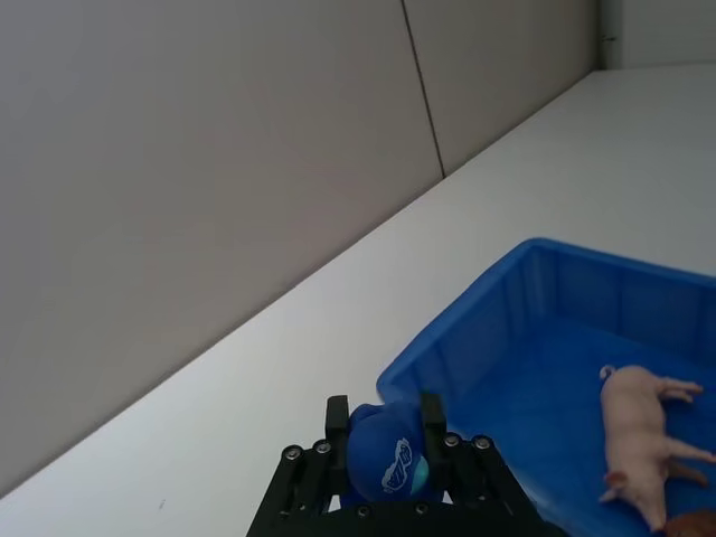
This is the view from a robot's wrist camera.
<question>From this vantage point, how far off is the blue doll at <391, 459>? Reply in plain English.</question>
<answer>Approximately 0.152 m.</answer>
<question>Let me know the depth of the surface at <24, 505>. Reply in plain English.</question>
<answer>The camera is 0.369 m from the surface at <24, 505>.</answer>
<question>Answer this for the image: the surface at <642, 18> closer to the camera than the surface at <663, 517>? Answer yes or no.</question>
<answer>No.</answer>
